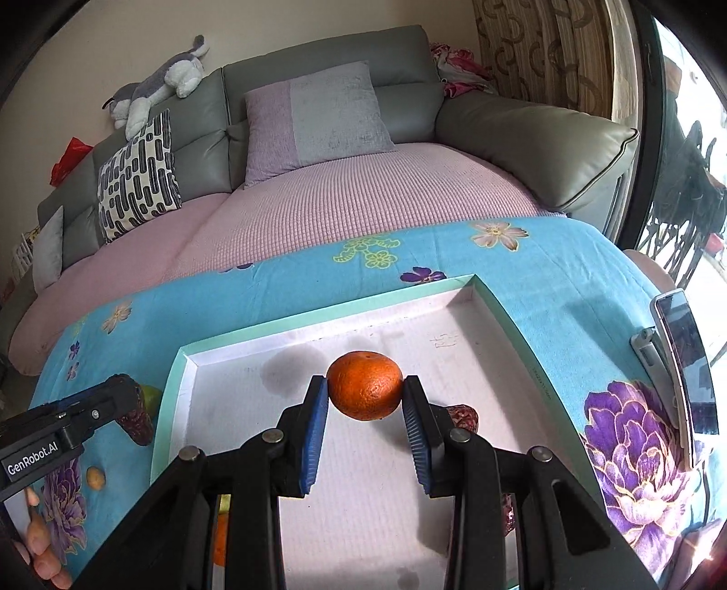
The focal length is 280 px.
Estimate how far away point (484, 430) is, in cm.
16.7
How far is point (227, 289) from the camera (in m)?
0.33
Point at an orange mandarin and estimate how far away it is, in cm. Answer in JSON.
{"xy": [365, 391], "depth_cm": 11.4}
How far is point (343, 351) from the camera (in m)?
0.24
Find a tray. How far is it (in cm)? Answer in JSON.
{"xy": [175, 377], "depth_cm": 21.3}
